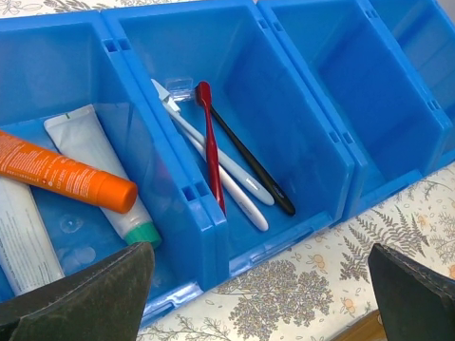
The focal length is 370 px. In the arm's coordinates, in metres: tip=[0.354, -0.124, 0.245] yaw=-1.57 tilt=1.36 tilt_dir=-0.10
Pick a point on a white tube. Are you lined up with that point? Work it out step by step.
White tube: pixel (3, 203)
Spot straight below the gripper: (163, 328)
Error right in the image ≈ -0.144 m
Error up in the image ≈ 0.085 m
Image right, in the arm's axes = (cos(yaw), sin(yaw)) = (cos(-1.57), sin(-1.57)) = (0.001, -1.000)
Image up, in the arm's axes = (-sin(yaw), cos(yaw)) = (1.000, 0.001)
Move = error right × image right + error up × image up = -0.144 × (0.001, -1.000) + 0.085 × (1.000, 0.001) = (0.085, 0.144) m
Target = tip + move = (0.354, -0.124) + (0.085, 0.144) = (0.439, 0.020) m
Distance to move = √(0.085² + 0.144²) = 0.167 m
Lined up (within 0.02 m)? 0.167 ≥ 0.02, so no
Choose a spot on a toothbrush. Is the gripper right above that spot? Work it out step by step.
Toothbrush: pixel (252, 185)
Spot straight below the gripper: (163, 328)
Error right in the image ≈ 0.074 m
Error up in the image ≈ 0.152 m
Image right, in the arm's axes = (cos(yaw), sin(yaw)) = (cos(-1.57), sin(-1.57)) = (0.001, -1.000)
Image up, in the arm's axes = (-sin(yaw), cos(yaw)) = (1.000, 0.001)
Move = error right × image right + error up × image up = 0.074 × (0.001, -1.000) + 0.152 × (1.000, 0.001) = (0.152, -0.074) m
Target = tip + move = (0.354, -0.124) + (0.152, -0.074) = (0.506, -0.198) m
Distance to move = √(0.152² + (-0.074)²) = 0.169 m
Lined up (within 0.02 m)? 0.169 ≥ 0.02, so no
